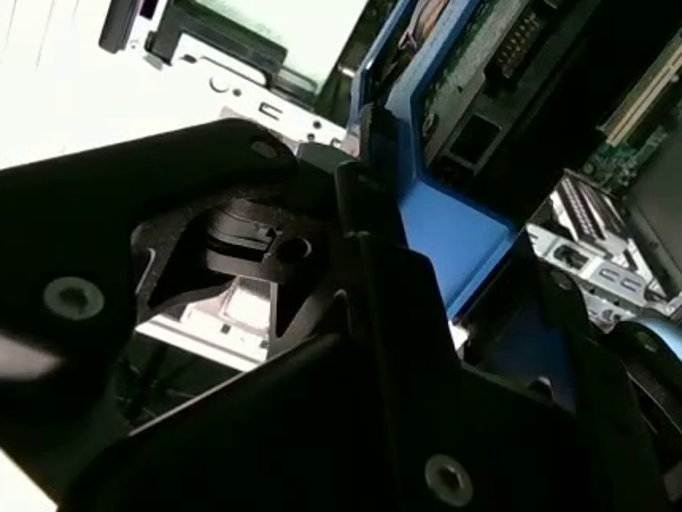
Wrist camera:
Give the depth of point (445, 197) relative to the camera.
12.3 cm
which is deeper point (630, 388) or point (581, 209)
Point (581, 209)
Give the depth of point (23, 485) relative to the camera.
6.5 cm
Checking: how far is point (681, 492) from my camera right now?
10.2 cm
